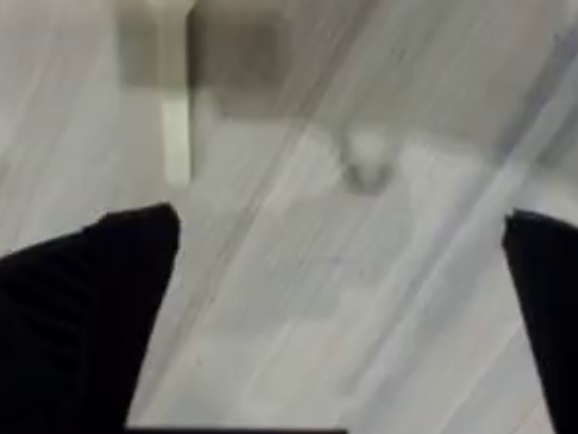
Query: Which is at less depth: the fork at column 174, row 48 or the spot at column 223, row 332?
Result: The fork at column 174, row 48
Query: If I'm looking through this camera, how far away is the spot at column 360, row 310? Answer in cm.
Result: About 35.8 centimetres
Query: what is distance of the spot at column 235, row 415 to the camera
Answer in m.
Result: About 0.386 metres
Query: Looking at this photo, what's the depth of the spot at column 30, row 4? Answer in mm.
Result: About 297 millimetres
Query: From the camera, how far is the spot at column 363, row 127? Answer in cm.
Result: About 31.7 centimetres
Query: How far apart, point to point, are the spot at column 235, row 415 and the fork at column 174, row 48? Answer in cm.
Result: About 19.5 centimetres
